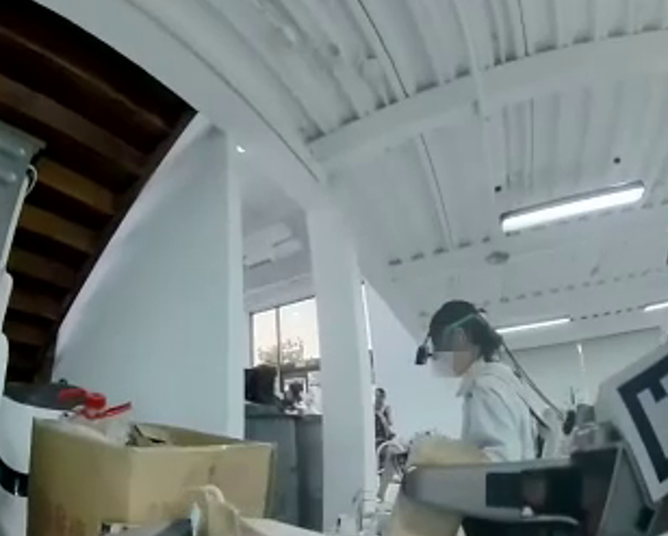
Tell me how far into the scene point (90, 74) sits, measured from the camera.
approx. 1.20 metres
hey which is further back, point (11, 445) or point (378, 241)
point (378, 241)
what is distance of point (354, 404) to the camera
approx. 1.72 metres
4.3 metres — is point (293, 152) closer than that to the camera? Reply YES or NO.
YES
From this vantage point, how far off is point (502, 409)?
approx. 0.92 metres
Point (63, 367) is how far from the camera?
approx. 1.67 metres
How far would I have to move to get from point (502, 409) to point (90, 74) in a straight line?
approx. 2.02 metres
